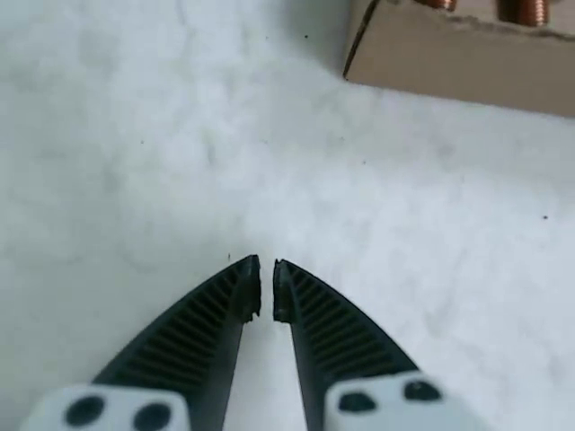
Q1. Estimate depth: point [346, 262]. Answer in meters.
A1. 0.138 m

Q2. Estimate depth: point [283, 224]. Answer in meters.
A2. 0.138 m

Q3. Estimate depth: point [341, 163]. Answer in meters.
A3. 0.141 m

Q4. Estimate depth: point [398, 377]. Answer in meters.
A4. 0.082 m

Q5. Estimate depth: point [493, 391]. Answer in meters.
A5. 0.134 m

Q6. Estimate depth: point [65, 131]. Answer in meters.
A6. 0.140 m

